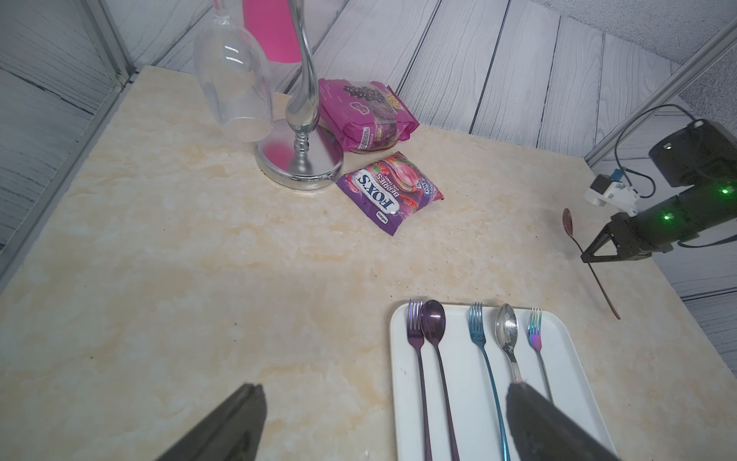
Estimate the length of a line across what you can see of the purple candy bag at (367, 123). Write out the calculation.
Real size ≈ 13.2 cm
Edge pixels: (366, 151), (370, 82)
Apparent size = √((370 - 366)² + (151 - 82)²) = 69 px
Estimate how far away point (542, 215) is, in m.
0.560
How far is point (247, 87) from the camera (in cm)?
26.7
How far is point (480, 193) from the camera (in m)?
0.539
